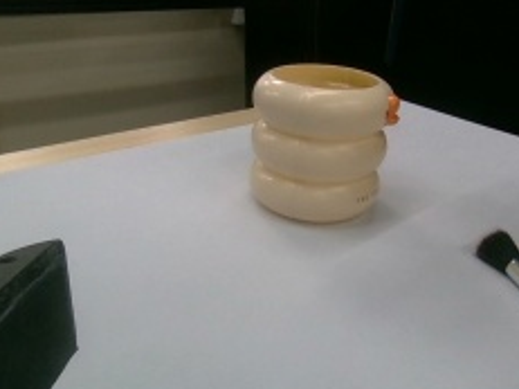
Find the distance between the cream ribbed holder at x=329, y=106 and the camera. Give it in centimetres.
Around 31.7 centimetres.
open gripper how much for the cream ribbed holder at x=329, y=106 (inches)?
Around 3.7 inches across.
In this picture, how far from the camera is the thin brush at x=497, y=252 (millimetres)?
321 millimetres from the camera.
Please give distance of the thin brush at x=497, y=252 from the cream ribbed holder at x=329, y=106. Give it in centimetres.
Roughly 14.7 centimetres.
